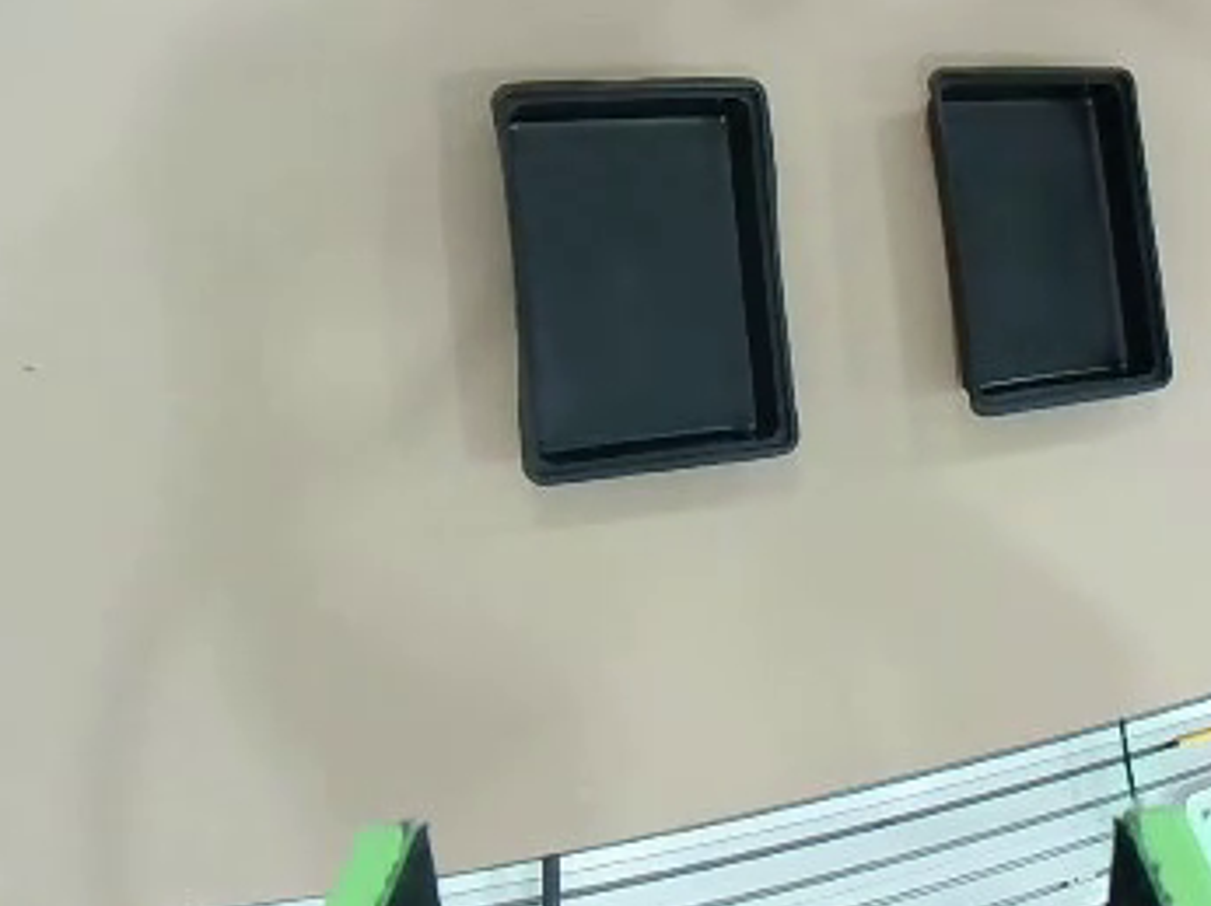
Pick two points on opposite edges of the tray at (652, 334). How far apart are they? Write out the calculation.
Actual size ~ 13.1 cm
Edge pixels: (515, 286), (777, 265)
Size in the image = sqrt((777 - 515)**2 + (286 - 265)**2) = 263 px
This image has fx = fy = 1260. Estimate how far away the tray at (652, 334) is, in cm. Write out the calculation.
Distance = focal length * actual size / size in the image = 1260 * 13.1 / 263 = 62.8 cm
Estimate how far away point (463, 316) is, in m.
0.596
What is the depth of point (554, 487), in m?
0.587
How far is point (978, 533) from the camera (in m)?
0.702
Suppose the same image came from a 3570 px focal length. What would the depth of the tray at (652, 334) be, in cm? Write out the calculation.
Distance = focal length * actual size / size in the image = 3570 * 13.1 / 263 = 177.8 cm
